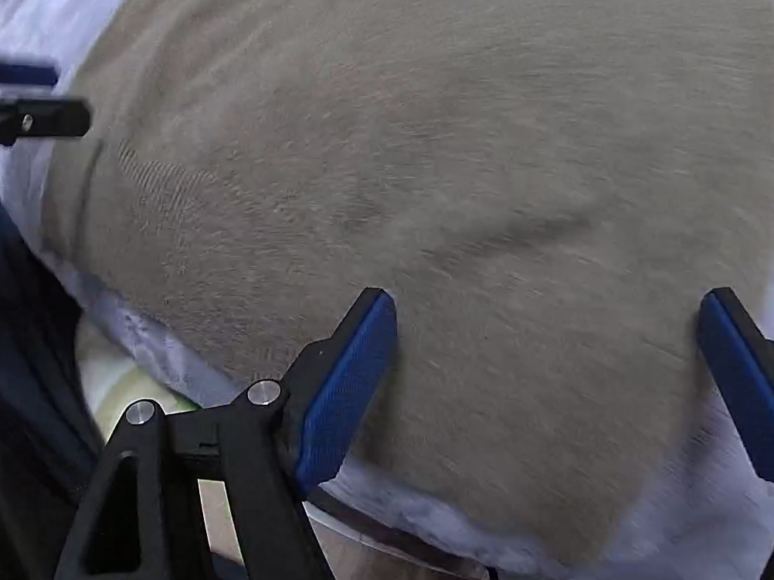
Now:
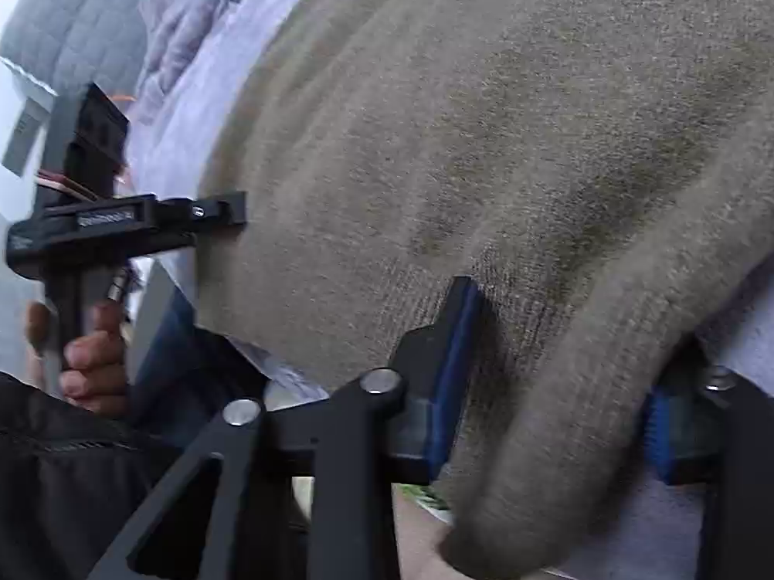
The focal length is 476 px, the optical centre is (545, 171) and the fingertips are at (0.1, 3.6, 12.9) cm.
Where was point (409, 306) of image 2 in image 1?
[327, 275]
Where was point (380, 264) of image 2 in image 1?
[295, 228]
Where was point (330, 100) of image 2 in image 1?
[240, 48]
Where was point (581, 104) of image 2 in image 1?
[514, 140]
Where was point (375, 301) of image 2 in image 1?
[287, 263]
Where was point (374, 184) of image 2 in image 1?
[295, 149]
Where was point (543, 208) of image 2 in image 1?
[476, 217]
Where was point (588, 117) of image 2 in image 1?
[520, 152]
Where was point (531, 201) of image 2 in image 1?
[465, 208]
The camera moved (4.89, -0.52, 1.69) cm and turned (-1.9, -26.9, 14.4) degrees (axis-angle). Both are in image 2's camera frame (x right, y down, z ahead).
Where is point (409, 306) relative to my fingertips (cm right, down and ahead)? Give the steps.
Match in image 1: (327, 275)
Lens distortion: significant, but it mostly cancels in the depth
With the camera's turn undone = (327, 275) rotated by (1.9, 26.9, -14.4) degrees = (590, 271)
Shift in x = 590 - 409 = 181 px
Pixels from centre = 590 - 545 = 45 px
Depth = (focal length · move right - pixels from centre · move ahead) / shift = (476 · 4.89 - 45 · 1.69) / 181 = (2327.64 - 76.05) / 181 = 2251.59 / 181 = 12.4 cm
Right of the camera ≈ -3.8 cm
Down from the camera ≈ 3.8 cm
From the fingertips = (right, down, depth) - fingertips = (-3.8, 3.8, 12.4) - (0.1, 3.6, 12.9) = (-3.9, 0.2, -0.5) cm
Would closing now pinch that exact spot? maybe
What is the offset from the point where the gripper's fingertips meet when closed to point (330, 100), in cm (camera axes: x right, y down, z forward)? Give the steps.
Match in image 1: (240, 48)
Lens distortion: too large to triangulate
Depth ≈ 21.6 cm
Right of the camera ≈ -10.6 cm
Down from the camera ≈ -3.5 cm
From the fingertips = (right, down, depth) - fingertips = (-10.6, -3.5, 21.6) - (0.1, 3.6, 12.9) = (-10.7, -7.1, 8.7) cm
Would closing now pinch that exact spot? no
